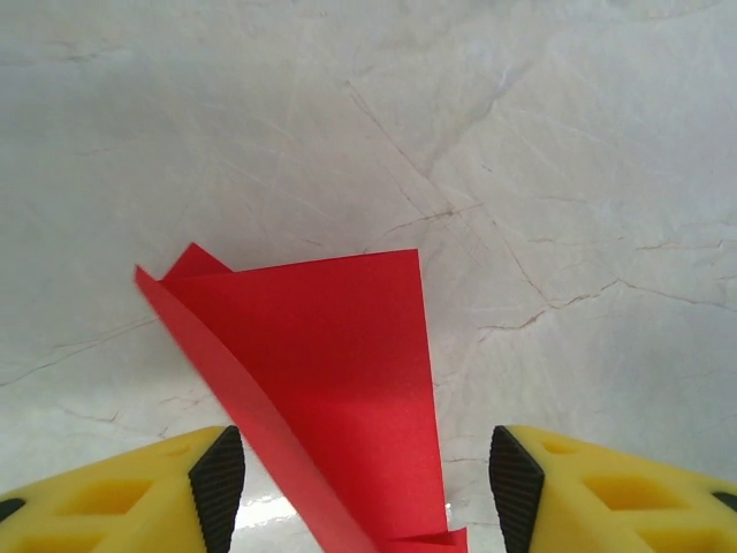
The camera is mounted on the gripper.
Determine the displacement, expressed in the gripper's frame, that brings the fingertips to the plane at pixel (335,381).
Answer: 9 mm left, 22 mm down, 49 mm forward.
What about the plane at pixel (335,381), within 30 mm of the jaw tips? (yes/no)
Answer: No.
